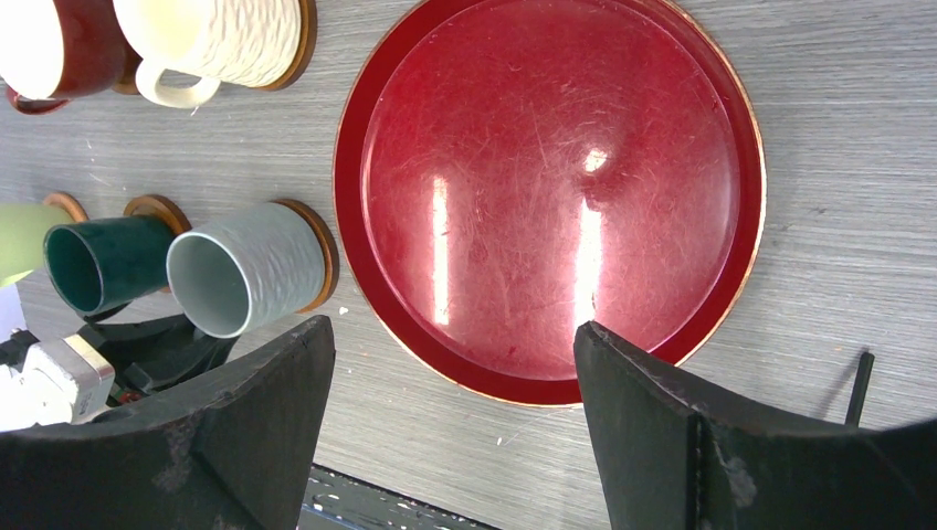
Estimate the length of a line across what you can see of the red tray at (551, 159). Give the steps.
Physical size ≈ 30.2 cm
Edges: (336, 202), (764, 202)
Size in pixels = 764 - 336 = 428 px
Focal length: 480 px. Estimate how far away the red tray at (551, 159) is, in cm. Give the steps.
Distance = focal length · physical size / size in pixels = 480 · 30.2 / 428 = 33.9 cm
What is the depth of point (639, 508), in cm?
9.6
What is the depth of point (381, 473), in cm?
48.9
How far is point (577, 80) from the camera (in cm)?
31.3
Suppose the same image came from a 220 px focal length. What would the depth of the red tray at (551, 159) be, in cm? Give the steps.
Distance = focal length · physical size / size in pixels = 220 · 30.2 / 428 = 15.5 cm
